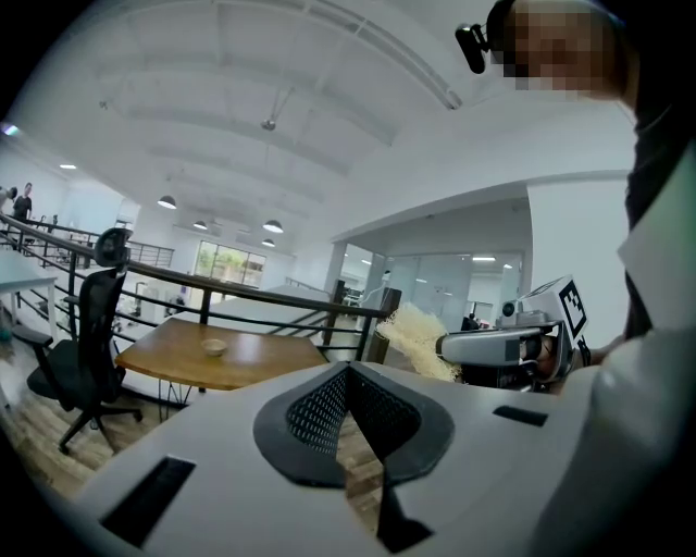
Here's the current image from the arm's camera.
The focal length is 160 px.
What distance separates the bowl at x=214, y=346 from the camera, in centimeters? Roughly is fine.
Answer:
63 centimeters.
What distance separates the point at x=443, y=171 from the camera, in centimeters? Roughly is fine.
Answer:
133 centimeters.
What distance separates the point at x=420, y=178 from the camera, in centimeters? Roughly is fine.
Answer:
158 centimeters.
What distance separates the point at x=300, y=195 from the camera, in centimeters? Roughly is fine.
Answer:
439 centimeters.
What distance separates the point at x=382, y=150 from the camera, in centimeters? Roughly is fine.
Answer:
232 centimeters.
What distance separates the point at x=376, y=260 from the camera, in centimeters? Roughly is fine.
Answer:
471 centimeters.
